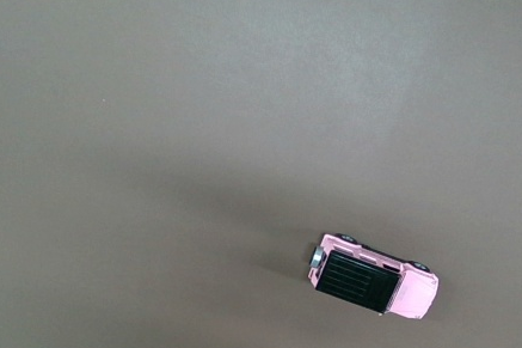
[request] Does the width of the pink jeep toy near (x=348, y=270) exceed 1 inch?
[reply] Yes
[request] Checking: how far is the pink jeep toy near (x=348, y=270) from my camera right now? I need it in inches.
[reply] 16.9
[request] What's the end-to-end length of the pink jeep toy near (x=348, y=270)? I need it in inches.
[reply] 5.0
